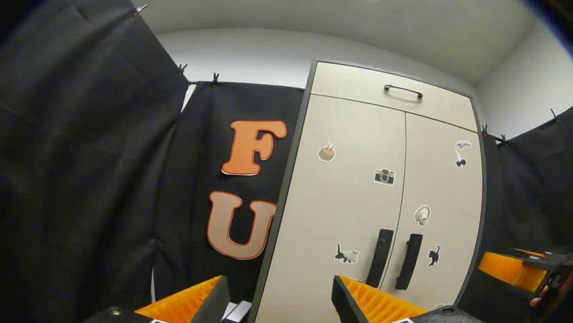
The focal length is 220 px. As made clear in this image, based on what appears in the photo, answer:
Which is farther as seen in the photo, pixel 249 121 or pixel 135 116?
pixel 249 121

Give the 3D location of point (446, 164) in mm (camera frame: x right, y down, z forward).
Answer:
(412, 0, 440)

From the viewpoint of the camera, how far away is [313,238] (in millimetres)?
418

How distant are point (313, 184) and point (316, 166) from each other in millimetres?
45

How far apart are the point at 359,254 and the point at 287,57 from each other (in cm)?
197.7

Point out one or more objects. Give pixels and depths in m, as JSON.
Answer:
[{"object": "curved handle", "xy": [403, 90], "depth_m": 0.537}, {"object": "tall pale shoe cabinet", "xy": [364, 210], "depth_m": 0.427}]

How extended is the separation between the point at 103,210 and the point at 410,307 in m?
0.807

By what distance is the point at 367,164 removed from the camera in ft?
1.514

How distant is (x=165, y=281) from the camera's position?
2.404 ft

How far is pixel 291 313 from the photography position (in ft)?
1.198

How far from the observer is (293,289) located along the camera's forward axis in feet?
1.264

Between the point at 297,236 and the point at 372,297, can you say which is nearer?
the point at 372,297

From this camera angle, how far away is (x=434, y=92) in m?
0.528

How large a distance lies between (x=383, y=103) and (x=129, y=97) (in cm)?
88.6

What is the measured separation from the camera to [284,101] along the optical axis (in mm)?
1070

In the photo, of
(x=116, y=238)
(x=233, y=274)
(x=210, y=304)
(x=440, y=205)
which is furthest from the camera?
(x=233, y=274)

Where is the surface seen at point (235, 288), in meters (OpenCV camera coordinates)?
(-0.227, 0.639, 0.782)

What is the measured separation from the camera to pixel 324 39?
1.954 meters
